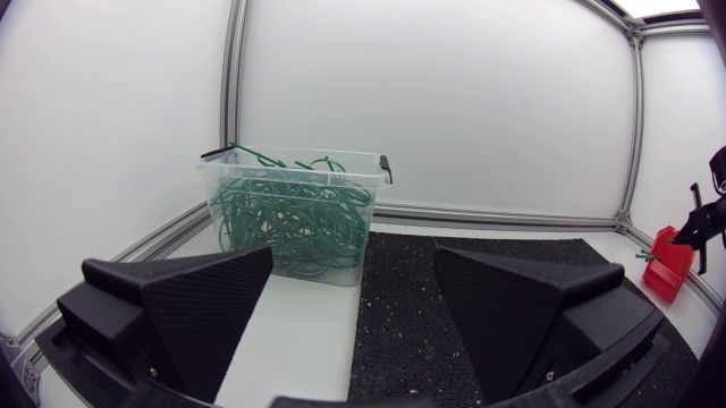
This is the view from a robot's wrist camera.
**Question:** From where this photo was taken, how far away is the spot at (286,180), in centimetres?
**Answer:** 30.8 centimetres

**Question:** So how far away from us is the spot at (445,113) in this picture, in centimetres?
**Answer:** 57.9 centimetres

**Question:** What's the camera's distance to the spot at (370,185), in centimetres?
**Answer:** 29.8 centimetres

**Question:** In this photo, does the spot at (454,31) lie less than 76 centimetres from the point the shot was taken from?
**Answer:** yes

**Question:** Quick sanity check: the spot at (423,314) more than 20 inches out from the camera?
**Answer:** no

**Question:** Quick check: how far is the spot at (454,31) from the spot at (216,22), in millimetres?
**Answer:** 585 millimetres

